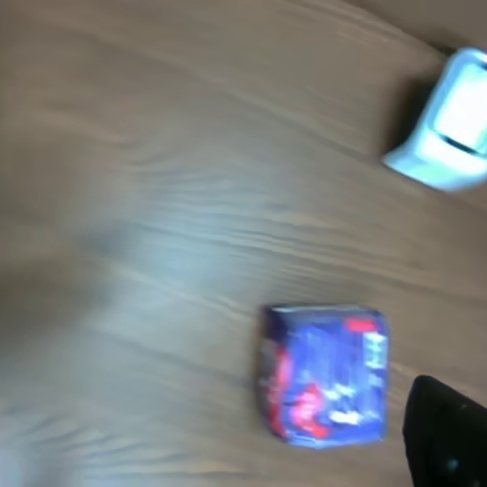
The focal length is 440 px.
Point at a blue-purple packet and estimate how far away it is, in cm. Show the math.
Position in the image: (325, 374)
Edges: (261, 376), (387, 376)
Apparent size = 387 − 261 = 126 px
Physical size ≈ 12.6 cm
Distance = focal length × physical size ÷ apparent size = 440 × 12.6 ÷ 126 = 44.0 cm
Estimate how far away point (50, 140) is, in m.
0.426
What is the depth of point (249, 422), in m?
0.471
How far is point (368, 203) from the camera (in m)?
0.506
